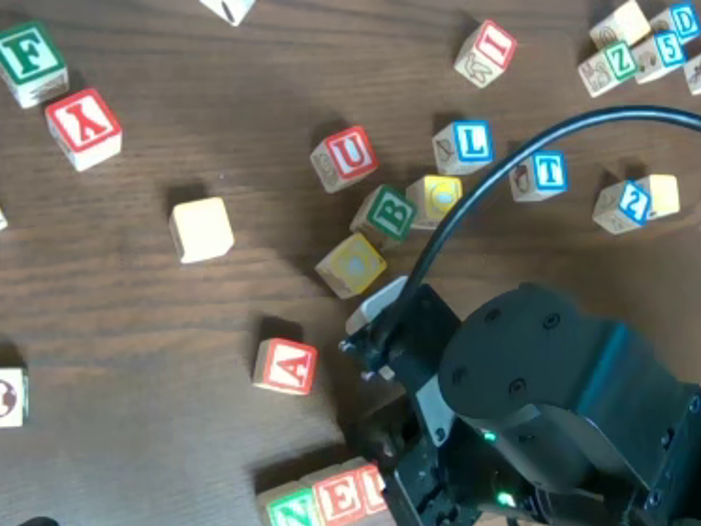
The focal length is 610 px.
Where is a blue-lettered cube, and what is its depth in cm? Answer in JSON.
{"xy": [623, 205], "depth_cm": 48.9}
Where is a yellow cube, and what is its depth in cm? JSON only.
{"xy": [350, 265], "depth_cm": 39.7}
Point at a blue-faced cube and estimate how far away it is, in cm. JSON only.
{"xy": [538, 179], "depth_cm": 46.0}
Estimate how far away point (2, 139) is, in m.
0.354
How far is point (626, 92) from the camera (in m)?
0.544
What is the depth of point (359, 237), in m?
0.400
